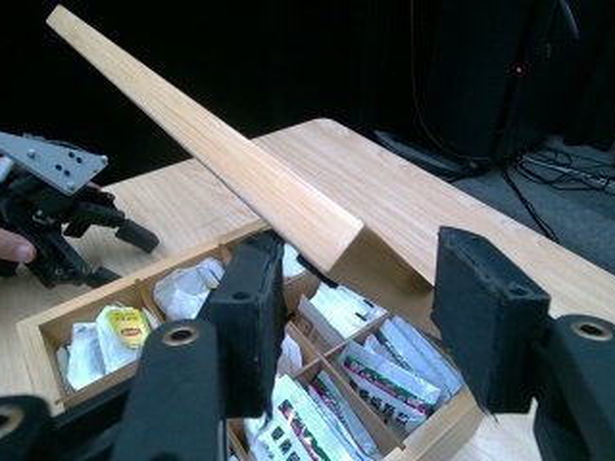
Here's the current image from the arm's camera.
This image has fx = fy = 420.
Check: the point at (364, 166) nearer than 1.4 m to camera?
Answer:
yes
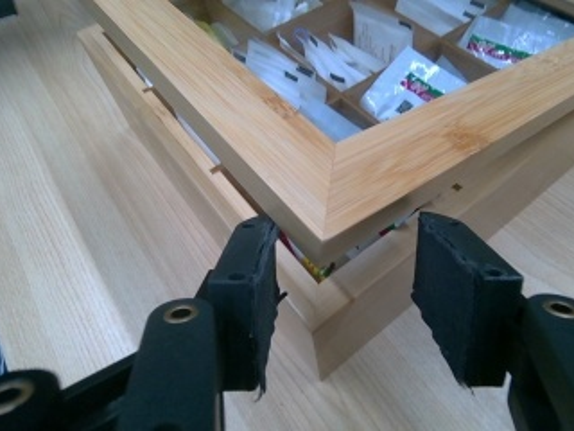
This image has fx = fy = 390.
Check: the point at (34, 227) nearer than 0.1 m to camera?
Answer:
no
